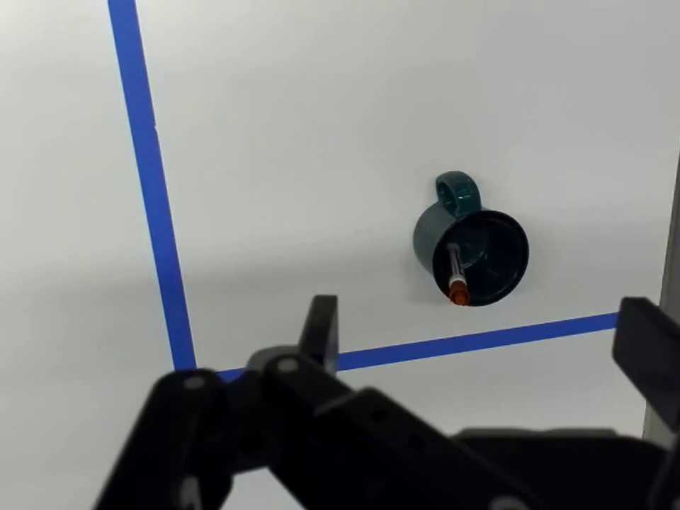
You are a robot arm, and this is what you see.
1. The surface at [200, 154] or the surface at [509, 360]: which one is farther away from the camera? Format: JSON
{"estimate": "surface at [509, 360]"}
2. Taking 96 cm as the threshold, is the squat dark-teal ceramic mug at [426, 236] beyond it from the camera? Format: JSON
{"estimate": false}
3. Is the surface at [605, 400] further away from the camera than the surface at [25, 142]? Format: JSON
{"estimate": true}
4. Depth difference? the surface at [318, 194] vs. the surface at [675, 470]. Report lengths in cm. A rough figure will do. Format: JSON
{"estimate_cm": 49}
